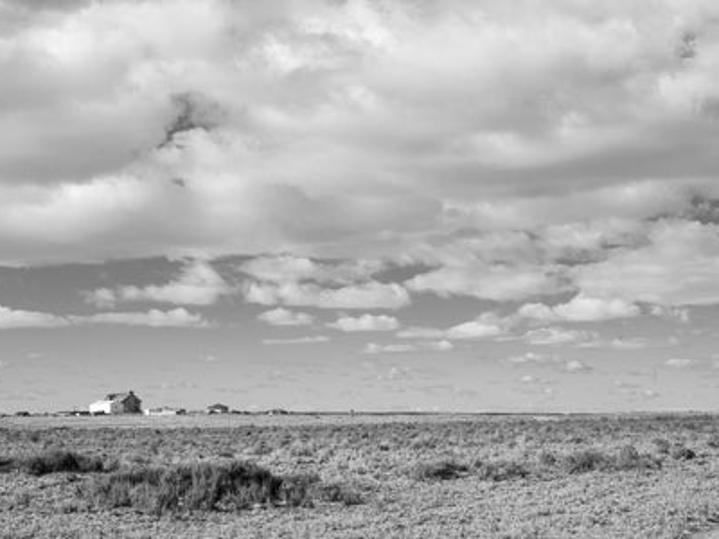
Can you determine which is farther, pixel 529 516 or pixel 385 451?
pixel 385 451

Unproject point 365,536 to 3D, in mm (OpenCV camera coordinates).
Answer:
(108, 4710, 16951)

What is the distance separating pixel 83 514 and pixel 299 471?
1182 centimetres

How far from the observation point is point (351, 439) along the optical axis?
54671mm

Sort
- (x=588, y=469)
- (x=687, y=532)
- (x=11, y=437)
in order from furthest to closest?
(x=11, y=437) > (x=588, y=469) > (x=687, y=532)

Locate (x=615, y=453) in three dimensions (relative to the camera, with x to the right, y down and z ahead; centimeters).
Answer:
(939, 677, 3559)

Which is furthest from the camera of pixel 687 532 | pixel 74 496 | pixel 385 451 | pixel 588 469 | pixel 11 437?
pixel 11 437

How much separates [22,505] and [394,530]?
886 centimetres

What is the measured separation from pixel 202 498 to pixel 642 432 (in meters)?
45.0

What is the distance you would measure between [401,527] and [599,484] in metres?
9.73

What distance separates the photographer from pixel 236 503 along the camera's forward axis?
71.0 ft

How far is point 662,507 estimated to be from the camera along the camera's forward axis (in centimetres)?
2021

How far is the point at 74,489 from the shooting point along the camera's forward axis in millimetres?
23989

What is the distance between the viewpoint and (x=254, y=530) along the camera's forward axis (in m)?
17.9

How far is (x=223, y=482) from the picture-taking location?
22.9 meters

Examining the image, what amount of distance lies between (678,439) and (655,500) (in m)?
30.6

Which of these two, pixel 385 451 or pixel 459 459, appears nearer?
pixel 459 459

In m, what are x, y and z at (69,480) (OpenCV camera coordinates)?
(-8.09, 5.89, 26.51)

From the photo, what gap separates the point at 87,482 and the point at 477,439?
32995 mm

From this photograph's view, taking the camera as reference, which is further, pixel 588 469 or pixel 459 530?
pixel 588 469

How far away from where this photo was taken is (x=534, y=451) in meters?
40.3

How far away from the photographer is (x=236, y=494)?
72.8ft

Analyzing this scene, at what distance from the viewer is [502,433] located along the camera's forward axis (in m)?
60.6
